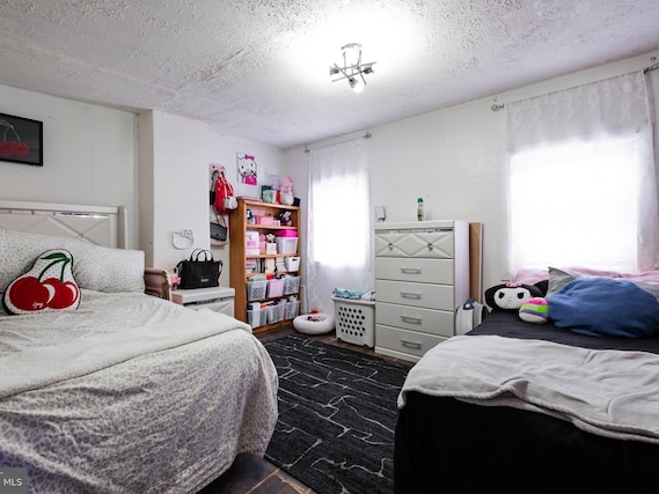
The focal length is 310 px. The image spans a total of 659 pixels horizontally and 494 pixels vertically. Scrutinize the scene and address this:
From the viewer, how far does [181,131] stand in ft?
10.0

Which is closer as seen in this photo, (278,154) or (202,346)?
(202,346)

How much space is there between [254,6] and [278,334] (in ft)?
9.86

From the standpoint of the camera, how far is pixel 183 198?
3.06 metres

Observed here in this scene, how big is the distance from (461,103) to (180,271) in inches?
122

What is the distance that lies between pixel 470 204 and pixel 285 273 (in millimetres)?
2325

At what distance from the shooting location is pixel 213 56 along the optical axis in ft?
6.76

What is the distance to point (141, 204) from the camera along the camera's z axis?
2966mm

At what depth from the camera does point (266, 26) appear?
5.81 feet

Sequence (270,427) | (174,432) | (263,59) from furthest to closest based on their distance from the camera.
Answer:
(263,59), (270,427), (174,432)

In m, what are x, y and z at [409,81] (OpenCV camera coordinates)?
(0.63, -1.32, 2.51)

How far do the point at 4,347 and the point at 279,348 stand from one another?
7.14 feet

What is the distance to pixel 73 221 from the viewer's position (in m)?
2.52

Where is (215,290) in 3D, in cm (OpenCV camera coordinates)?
(-103, 40, 275)

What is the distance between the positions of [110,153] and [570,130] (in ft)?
12.9

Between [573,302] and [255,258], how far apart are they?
3001 mm

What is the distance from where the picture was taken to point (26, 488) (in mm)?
816

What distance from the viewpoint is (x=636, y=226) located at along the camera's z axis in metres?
2.25

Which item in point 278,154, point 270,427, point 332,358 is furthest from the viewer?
point 278,154

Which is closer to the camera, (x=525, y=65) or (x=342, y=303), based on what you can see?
(x=525, y=65)

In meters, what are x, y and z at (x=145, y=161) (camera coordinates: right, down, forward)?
(-1.78, -0.82, 2.92)

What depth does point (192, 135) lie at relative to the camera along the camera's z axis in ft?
10.3

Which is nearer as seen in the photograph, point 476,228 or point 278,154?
point 476,228
